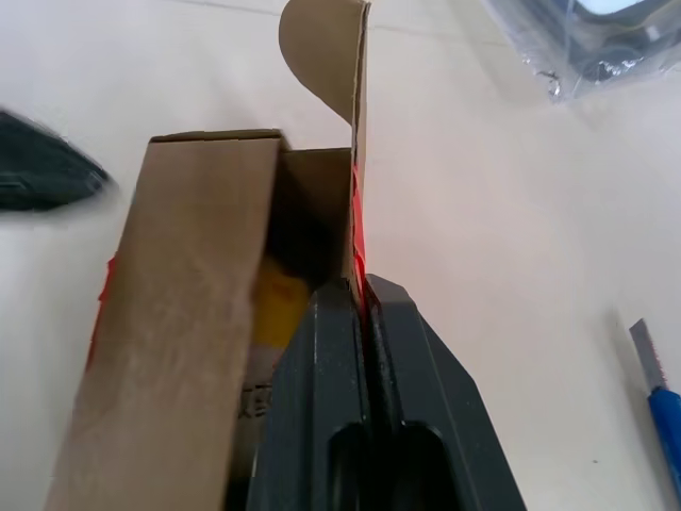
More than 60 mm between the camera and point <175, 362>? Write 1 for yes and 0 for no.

1

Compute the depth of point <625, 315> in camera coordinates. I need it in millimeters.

Approximately 202 mm.

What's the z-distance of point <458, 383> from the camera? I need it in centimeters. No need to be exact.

I'd estimate 6 cm.

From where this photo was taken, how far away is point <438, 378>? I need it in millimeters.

62 mm from the camera.

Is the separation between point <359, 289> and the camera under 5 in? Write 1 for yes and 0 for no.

1

